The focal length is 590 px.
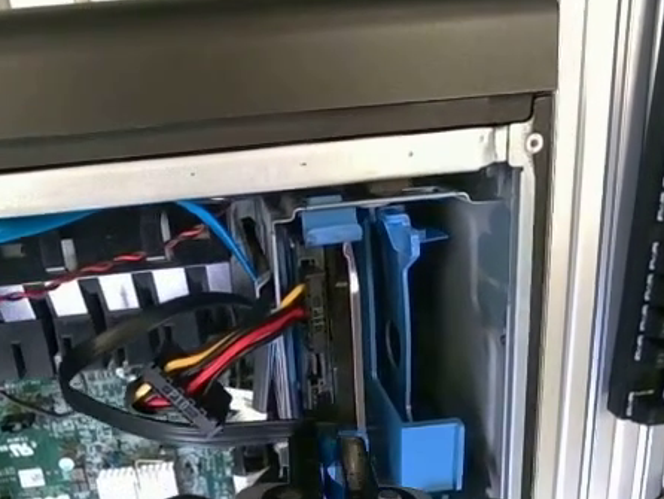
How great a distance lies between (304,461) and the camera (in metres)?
0.127

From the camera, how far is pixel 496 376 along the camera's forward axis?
7.76 inches

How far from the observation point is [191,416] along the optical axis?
145 mm

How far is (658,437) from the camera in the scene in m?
0.416

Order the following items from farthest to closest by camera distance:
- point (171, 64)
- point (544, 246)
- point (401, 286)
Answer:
point (401, 286) > point (544, 246) > point (171, 64)

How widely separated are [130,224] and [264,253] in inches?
2.01

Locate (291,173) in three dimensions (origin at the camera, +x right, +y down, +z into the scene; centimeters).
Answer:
(-1.1, -2.0, 15.3)

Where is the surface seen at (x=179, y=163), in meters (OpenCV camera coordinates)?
(-0.039, -0.022, 0.148)

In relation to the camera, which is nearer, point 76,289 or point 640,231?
point 76,289

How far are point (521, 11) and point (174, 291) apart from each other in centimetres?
15.2

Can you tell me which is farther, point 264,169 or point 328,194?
point 328,194

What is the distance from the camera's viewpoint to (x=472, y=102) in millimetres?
157

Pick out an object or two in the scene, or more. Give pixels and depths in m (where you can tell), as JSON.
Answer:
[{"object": "disk", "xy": [331, 374], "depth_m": 0.189}, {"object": "power cables", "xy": [215, 367]}]

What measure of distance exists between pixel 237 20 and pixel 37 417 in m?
0.267

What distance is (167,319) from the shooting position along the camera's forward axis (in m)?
0.222

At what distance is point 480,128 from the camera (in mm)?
160

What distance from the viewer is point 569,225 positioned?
1.204 ft
